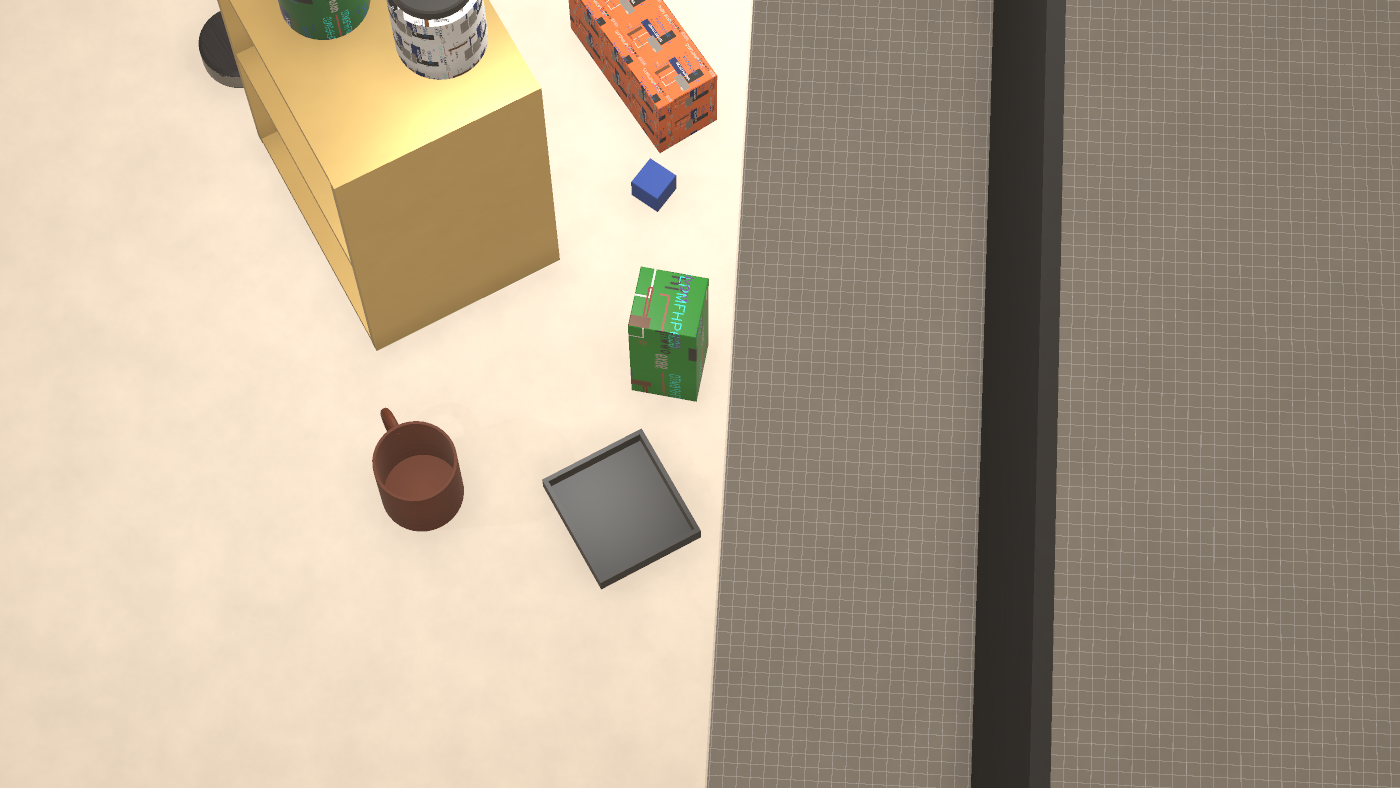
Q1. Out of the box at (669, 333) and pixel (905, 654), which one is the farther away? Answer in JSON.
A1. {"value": "pixel (905, 654)"}

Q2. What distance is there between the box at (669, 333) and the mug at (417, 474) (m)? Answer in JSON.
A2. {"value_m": 0.33}

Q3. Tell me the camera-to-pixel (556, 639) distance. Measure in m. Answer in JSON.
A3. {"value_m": 3.21}

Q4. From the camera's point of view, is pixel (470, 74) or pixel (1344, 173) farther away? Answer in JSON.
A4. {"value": "pixel (1344, 173)"}

